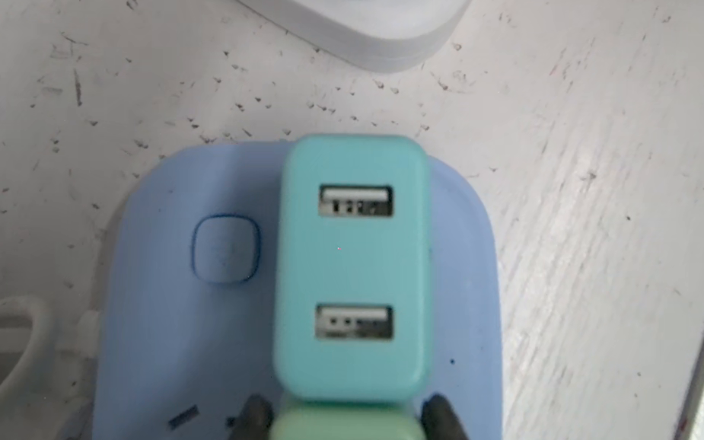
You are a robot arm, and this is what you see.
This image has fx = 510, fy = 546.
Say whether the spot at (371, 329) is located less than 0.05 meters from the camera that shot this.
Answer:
no
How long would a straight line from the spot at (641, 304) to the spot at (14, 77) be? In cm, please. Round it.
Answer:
21 centimeters
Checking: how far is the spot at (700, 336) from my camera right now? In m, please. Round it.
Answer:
0.16 meters
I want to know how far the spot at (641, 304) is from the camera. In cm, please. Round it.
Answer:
16 centimeters
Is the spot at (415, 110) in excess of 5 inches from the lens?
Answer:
yes
